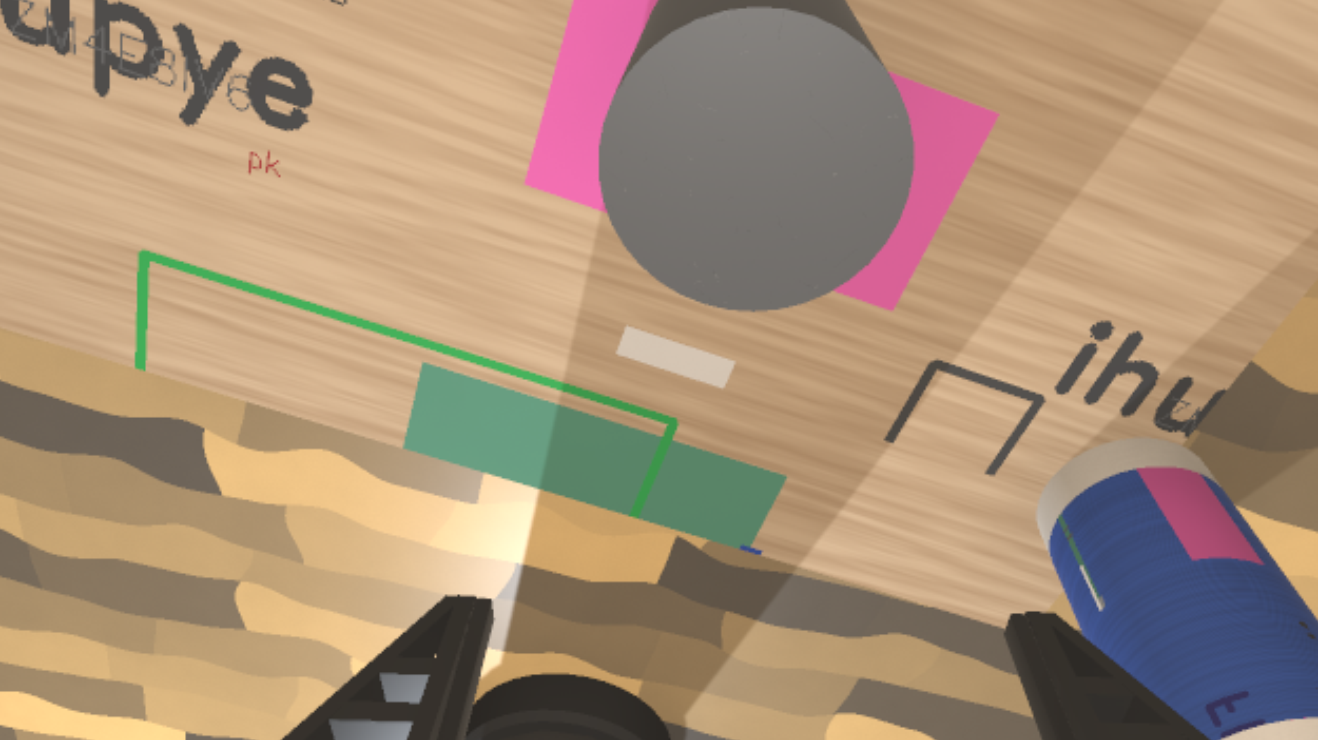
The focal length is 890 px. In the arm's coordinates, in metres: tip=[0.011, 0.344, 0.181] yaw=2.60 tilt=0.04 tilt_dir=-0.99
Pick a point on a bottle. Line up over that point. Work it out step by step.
Bottle: at (1238, 652)
Spot straight below the gripper: (743, 186)
Error right in the picture ≈ 0.124 m
Error up in the picture ≈ -0.082 m
Picture right, in the arm's axes = (cos(yaw), sin(yaw)) = (cos(2.60), sin(2.60)) = (-0.857, 0.516)
Picture up, in the arm's axes = (-sin(yaw), cos(yaw)) = (-0.516, -0.857)
Move = error right * picture right + error up * picture up = 0.124 * (-0.857, 0.516) + (-0.082) * (-0.516, -0.857) = (-0.064, 0.134) m
Goal = tip + move = (0.011, 0.344) + (-0.064, 0.134) = (-0.053, 0.478) m
Length of the move = sqrt((-0.064)^2 + 0.134^2) = 0.148 m
Already lined up (within 0.02 m)? 0.148 >= 0.02, so no
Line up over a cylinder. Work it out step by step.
Cylinder: at (756, 135)
Spot straight below the gripper: (743, 186)
Error right in the picture ≈ -0.001 m
Error up in the picture ≈ 0.041 m
Picture right, in the arm's axes = (cos(yaw), sin(yaw)) = (cos(2.60), sin(2.60)) = (-0.857, 0.516)
Picture up, in the arm's axes = (-sin(yaw), cos(yaw)) = (-0.516, -0.857)
Move = error right * picture right + error up * picture up = -0.001 * (-0.857, 0.516) + 0.041 * (-0.516, -0.857) = (-0.020, -0.036) m
Goal = tip + move = (0.011, 0.344) + (-0.020, -0.036) = (-0.009, 0.308) m
Length of the move = sqrt((-0.020)^2 + (-0.036)^2) = 0.041 m
Already lined up (within 0.02 m)? 0.041 >= 0.02, so no
